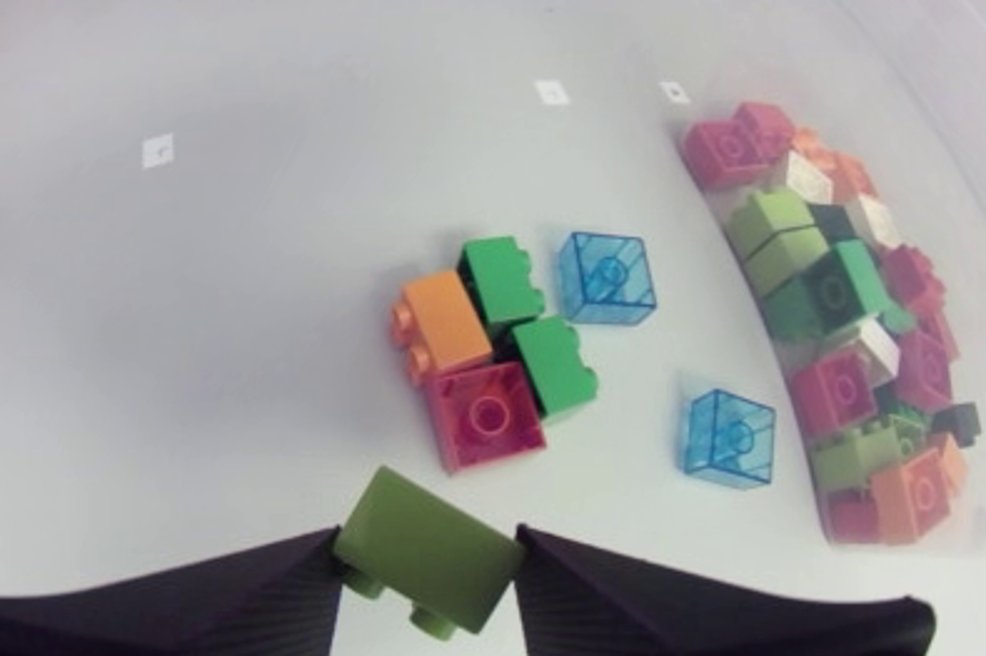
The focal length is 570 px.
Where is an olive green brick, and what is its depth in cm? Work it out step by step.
Position in the image: (433, 545)
Endpoints: (351, 516), (497, 602)
Size in the image = √((497 - 351)² + (602 - 516)²) = 169 px
True size ≈ 3.1 cm
Depth = focal length × true size / size in the image = 570 × 3.1 / 169 = 10.5 cm
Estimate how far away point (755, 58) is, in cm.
18.3
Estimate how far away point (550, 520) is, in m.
0.20
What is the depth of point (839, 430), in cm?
19.5
